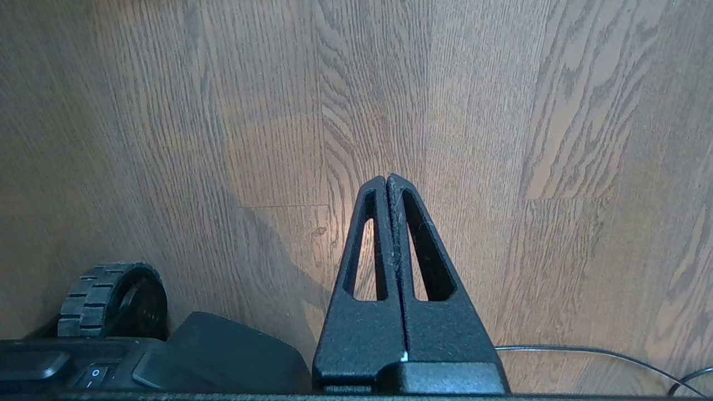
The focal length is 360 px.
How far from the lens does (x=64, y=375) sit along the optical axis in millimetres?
332

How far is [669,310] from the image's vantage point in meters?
0.54

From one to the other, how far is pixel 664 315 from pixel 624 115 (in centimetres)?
34.0

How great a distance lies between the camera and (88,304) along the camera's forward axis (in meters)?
0.41

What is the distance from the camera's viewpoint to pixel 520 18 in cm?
37.8

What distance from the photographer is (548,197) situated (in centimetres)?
45.9

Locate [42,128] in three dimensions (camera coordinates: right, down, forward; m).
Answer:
(-0.387, -0.093, 0.437)

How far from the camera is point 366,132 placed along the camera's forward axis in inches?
17.03

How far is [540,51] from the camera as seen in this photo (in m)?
0.39

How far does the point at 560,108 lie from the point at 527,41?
88 mm

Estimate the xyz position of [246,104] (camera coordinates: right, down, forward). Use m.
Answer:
(-0.131, -0.118, 0.422)

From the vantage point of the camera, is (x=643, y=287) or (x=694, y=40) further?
(x=643, y=287)

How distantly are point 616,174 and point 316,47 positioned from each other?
403 mm

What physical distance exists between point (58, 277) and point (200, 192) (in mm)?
274

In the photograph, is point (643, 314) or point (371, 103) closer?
point (371, 103)

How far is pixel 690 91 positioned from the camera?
1.342 ft

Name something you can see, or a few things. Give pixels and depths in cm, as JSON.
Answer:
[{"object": "ribbed wheel", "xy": [112, 301], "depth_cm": 42.3}]

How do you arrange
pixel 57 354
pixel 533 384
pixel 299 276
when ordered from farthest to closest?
pixel 533 384
pixel 299 276
pixel 57 354
